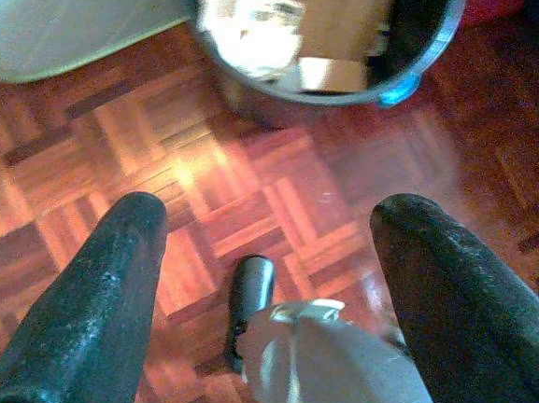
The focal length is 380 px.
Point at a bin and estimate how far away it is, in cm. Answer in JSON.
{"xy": [324, 25], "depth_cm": 50.6}
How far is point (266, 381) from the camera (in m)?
0.292
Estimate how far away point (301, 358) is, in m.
0.257
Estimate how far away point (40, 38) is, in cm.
54.7
